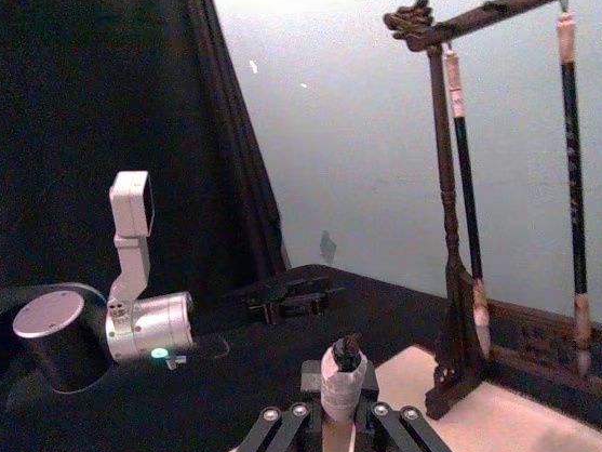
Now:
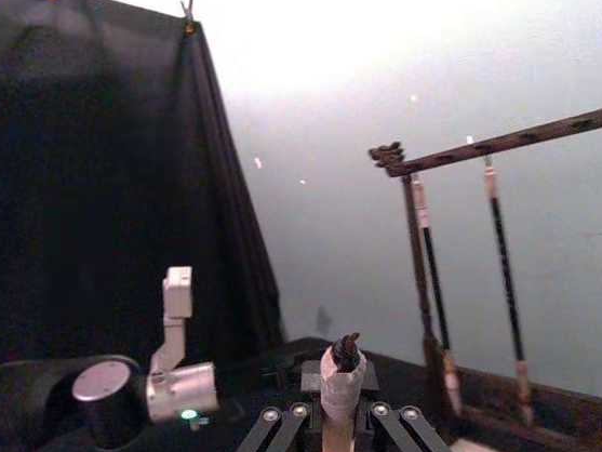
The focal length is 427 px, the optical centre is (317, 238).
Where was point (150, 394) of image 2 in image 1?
[110, 330]
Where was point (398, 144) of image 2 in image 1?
[425, 1]
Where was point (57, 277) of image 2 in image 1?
[29, 197]
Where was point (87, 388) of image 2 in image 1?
[29, 323]
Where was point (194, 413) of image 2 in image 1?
[165, 352]
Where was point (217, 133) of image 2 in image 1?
[206, 31]
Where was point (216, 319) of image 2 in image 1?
[212, 244]
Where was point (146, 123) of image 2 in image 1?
[120, 17]
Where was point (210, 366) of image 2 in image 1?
[184, 297]
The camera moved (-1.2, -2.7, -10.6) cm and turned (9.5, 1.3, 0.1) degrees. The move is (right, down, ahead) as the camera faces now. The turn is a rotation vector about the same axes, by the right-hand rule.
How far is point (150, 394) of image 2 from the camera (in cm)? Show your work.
Same point in image 1: (110, 330)
Lens distortion: small
Corrected for the turn = (110, 330) rotated by (-9.5, -1.3, -0.1) degrees = (87, 410)
Disparity in x = 87 − 150 = -63 px
Pixels from centre = 87 − 317 = -230 px
Depth = (focal length × move right − pixels from centre × move ahead) / disparity = (427 × (-1.2) − (-230) × (-10.6)) / (-63) = (-512.4 − 2438) / (-63) = -2950.4 / (-63) = 46.8 cm
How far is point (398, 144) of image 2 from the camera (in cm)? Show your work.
Same point in image 1: (425, 1)
Lens distortion: small
Corrected for the turn = (425, 1) rotated by (-9.5, -1.3, -0.1) degrees = (407, 87)
Disparity in y = 87 − 144 = -57 px
Pixels from centre = 87 − 238 = -151 px
Depth = (focal length × move down − pixels from centre × move ahead) / disparity = (427 × (-2.7) − (-151) × (-10.6)) / (-57) = (-1152.9 − 1600.6) / (-57) = -2753.5 / (-57) = 48.3 cm
